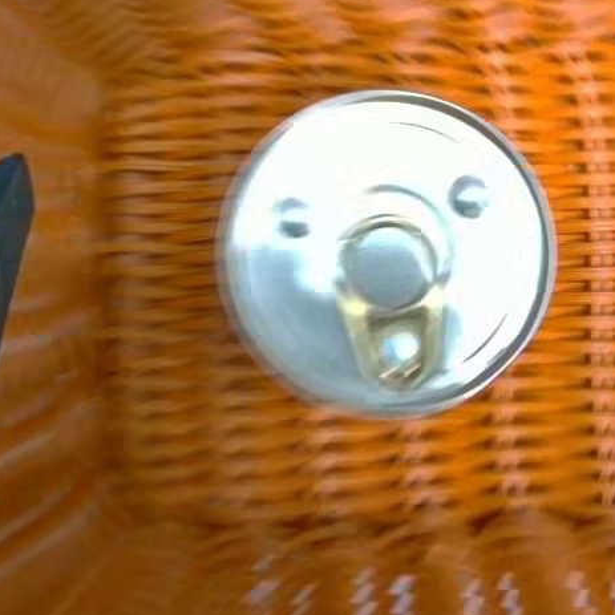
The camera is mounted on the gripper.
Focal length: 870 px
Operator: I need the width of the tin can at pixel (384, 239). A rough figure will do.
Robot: approx. 7 cm
